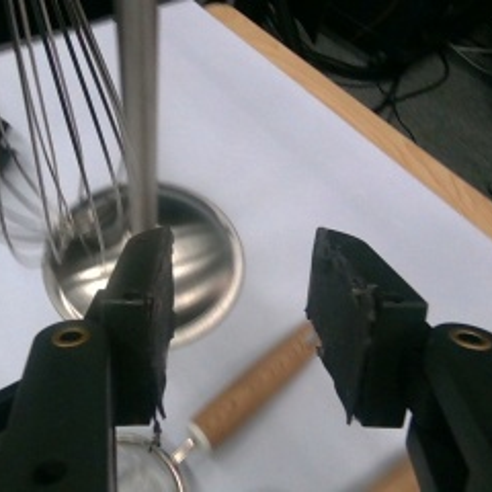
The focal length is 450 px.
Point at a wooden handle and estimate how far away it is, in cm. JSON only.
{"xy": [236, 404], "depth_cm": 25.6}
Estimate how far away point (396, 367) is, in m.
0.074
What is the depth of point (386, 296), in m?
0.072
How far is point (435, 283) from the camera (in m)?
0.346
